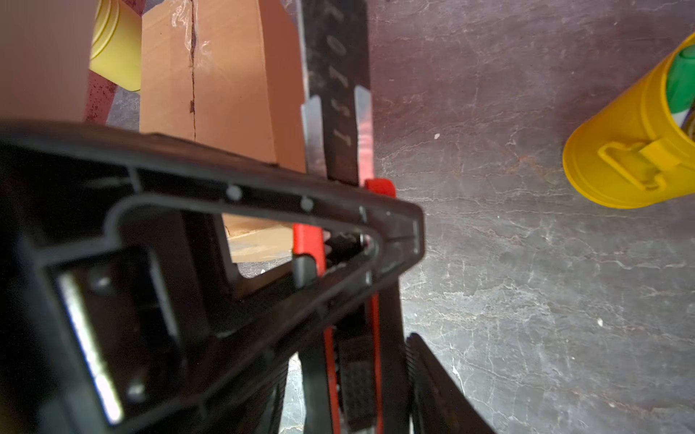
How far does pixel <265, 78> lie from the point of view of this shot, in mm? About 181mm
How far does pixel <519, 309> lie from the point of view of this shot, in mm? About 248mm
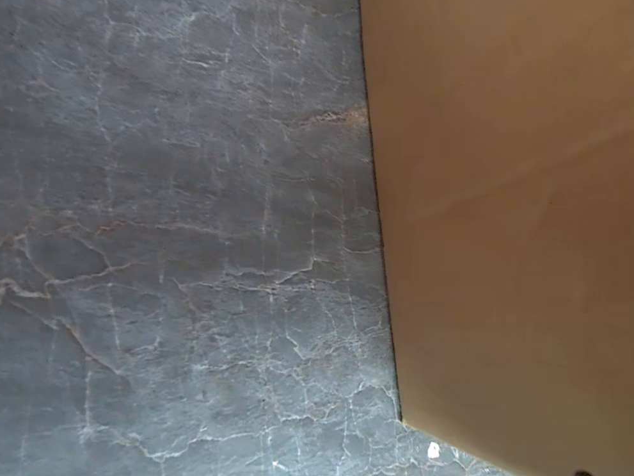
How far does pixel <588, 465> lie from the point of view of this shot, in mm? About 96mm
How far does pixel <18, 394> lie from the point of view of this shot, in mm? About 173mm
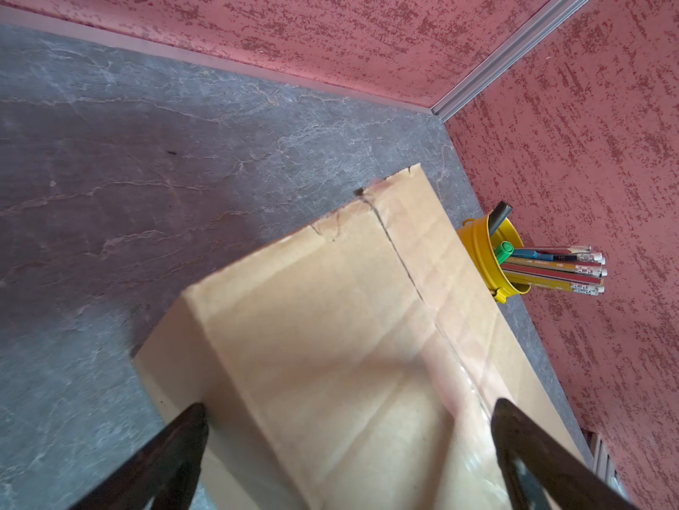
How far does pixel <96, 227> lie from the point of view of this shot, in mm? About 202mm
How far does pixel <346, 474> lie from the point of view of this shot, in mm? About 90mm
